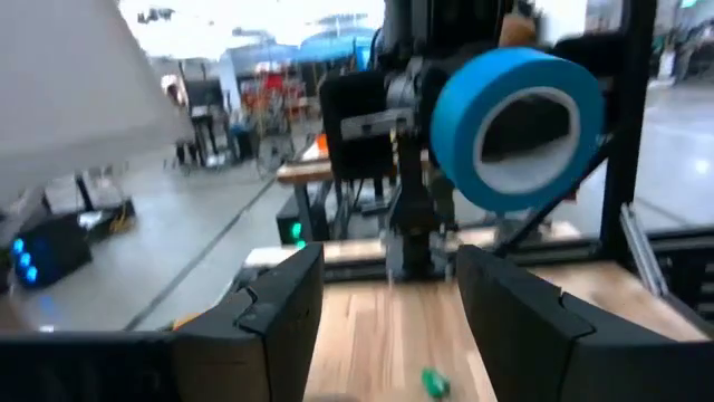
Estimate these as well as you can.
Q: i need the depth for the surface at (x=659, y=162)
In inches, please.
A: I'd estimate 139.2 inches.
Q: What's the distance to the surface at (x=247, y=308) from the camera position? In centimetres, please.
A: Roughly 6.7 centimetres.
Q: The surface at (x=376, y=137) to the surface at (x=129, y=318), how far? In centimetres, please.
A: Estimated: 272.8 centimetres.
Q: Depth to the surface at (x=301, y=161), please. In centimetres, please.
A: Roughly 215.9 centimetres from the viewpoint.
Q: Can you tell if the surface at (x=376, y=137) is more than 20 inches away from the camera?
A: No.
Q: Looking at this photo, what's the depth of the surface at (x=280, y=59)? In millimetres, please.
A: Depth: 5008 millimetres.
